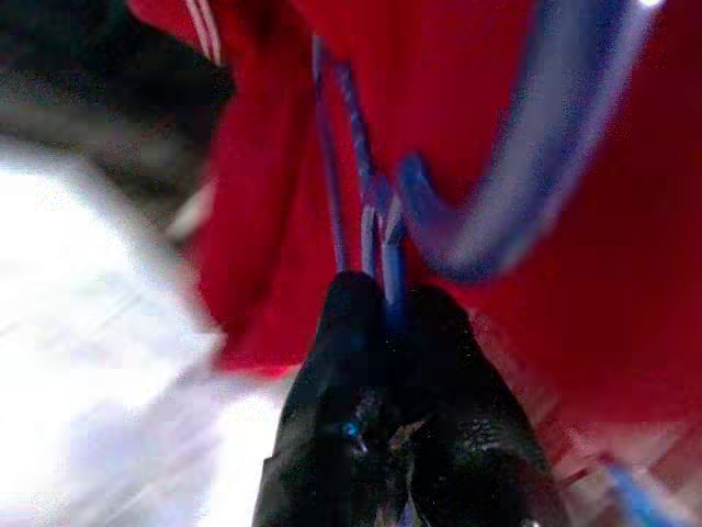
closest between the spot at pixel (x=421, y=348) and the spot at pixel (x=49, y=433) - the spot at pixel (x=421, y=348)
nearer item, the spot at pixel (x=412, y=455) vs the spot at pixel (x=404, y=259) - the spot at pixel (x=412, y=455)
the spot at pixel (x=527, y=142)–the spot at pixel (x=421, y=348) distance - 3.4 cm
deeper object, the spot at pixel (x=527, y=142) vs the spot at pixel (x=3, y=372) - the spot at pixel (x=3, y=372)
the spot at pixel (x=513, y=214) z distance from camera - 6.6 cm
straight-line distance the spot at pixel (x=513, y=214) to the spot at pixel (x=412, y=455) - 3.7 cm
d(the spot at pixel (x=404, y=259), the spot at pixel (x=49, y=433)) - 40.7 cm
